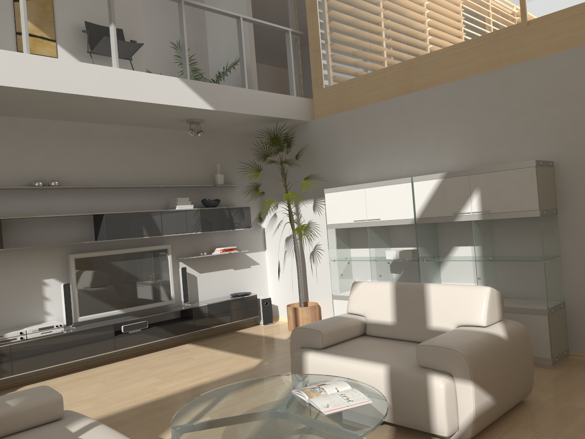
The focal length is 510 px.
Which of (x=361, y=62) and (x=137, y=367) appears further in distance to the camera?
(x=361, y=62)

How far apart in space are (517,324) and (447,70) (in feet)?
9.55

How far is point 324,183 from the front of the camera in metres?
6.53

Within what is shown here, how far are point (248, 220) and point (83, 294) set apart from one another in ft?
7.56

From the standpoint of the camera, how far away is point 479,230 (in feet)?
15.6

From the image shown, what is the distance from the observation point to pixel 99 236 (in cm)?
562

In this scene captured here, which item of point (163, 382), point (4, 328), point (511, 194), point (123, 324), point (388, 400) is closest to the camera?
point (388, 400)

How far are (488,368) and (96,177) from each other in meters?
4.56

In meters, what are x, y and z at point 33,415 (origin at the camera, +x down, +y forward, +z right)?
(1.03, 2.66, -1.36)

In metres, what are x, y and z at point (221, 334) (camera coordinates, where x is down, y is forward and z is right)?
(1.51, 6.68, -0.94)

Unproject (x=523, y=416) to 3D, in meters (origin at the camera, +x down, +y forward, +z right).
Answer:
(1.30, 3.35, 1.52)

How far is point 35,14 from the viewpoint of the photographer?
5.40 m

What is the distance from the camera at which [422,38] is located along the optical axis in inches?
217

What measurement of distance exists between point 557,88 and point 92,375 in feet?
17.1

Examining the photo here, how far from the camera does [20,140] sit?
206 inches

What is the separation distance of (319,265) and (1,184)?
376cm

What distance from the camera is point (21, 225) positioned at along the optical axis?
5.19 meters

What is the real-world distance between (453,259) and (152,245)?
11.5 feet

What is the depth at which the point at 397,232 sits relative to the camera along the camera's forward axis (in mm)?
5763

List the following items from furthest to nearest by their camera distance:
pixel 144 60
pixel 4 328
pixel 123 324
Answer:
pixel 144 60, pixel 123 324, pixel 4 328

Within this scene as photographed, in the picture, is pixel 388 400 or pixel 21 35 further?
pixel 21 35

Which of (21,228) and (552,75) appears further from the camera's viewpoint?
(21,228)

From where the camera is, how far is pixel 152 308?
6149 mm
